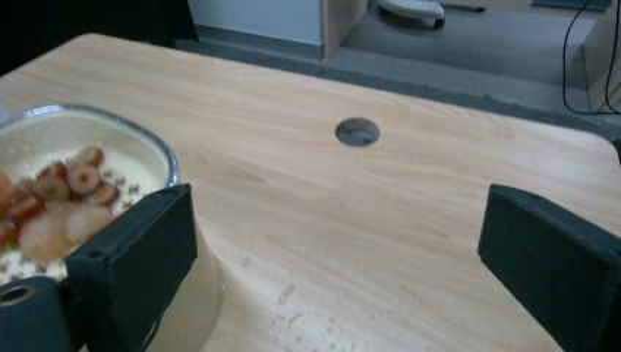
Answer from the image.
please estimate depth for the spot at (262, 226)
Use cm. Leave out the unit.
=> 28.3
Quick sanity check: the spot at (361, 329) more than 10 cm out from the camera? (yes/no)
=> yes
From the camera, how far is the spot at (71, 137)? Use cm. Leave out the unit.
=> 20.1
